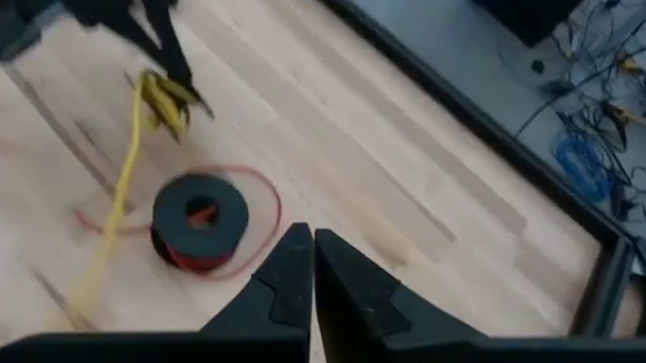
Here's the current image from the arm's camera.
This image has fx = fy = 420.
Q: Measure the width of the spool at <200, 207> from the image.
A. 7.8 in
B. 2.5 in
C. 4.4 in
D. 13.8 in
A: B
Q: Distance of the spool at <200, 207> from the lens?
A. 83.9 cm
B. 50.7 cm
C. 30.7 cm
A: C
